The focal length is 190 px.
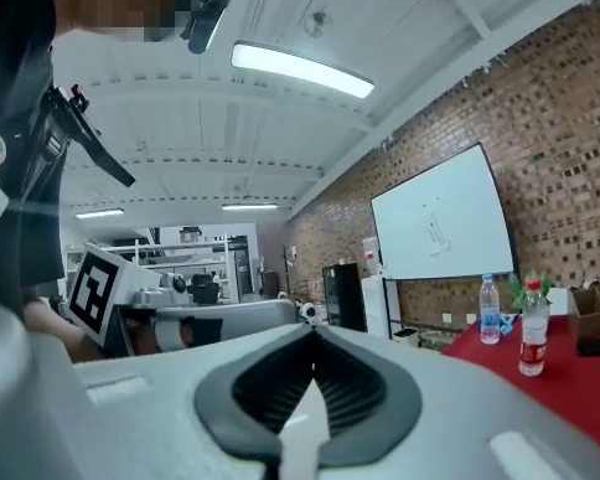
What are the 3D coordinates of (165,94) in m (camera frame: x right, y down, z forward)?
(-1.319, -1.363, 1.305)

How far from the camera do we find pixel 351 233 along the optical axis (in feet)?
9.267

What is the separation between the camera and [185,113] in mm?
1763

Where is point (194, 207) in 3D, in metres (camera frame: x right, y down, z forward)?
(-2.724, -0.805, 4.451)

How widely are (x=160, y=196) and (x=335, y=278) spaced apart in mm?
4167

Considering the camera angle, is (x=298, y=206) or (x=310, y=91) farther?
(x=298, y=206)

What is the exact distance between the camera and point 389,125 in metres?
1.920

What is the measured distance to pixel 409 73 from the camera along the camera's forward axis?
1.420 m

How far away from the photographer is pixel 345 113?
2041 mm

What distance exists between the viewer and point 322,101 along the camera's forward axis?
1917mm

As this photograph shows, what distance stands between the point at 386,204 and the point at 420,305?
1177 mm

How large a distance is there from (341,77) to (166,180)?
3527 mm

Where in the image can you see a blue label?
(490,320)

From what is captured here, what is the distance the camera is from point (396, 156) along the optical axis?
1.911 meters

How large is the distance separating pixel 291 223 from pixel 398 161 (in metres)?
3.730

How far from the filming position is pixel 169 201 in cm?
398.3

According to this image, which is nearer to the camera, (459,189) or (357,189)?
(459,189)

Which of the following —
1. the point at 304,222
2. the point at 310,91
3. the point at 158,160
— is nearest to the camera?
the point at 310,91
